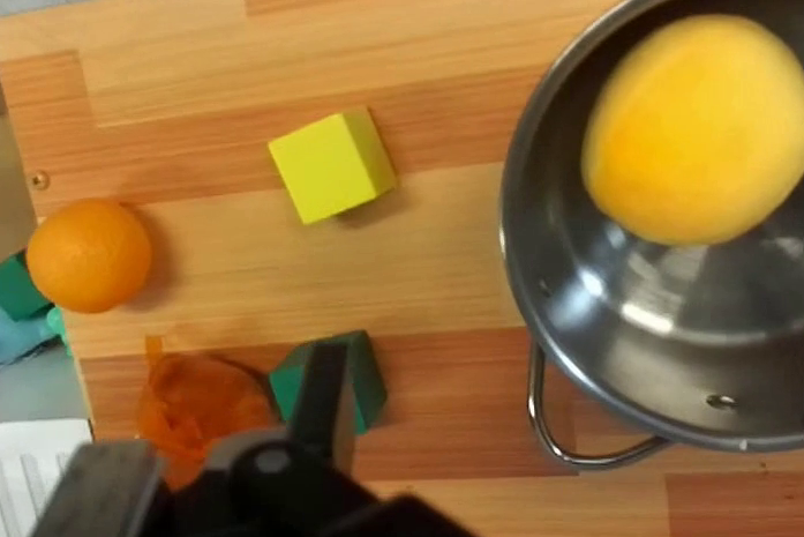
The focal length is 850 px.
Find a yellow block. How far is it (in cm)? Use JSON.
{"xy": [331, 162], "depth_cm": 27.0}
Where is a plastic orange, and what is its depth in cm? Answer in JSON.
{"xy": [90, 254], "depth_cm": 29.4}
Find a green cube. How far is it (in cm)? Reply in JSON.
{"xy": [8, 285], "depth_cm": 42.5}
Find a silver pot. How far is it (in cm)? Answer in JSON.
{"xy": [679, 329], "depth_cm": 27.7}
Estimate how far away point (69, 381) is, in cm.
39.6
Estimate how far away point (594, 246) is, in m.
0.272
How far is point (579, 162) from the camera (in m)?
0.254
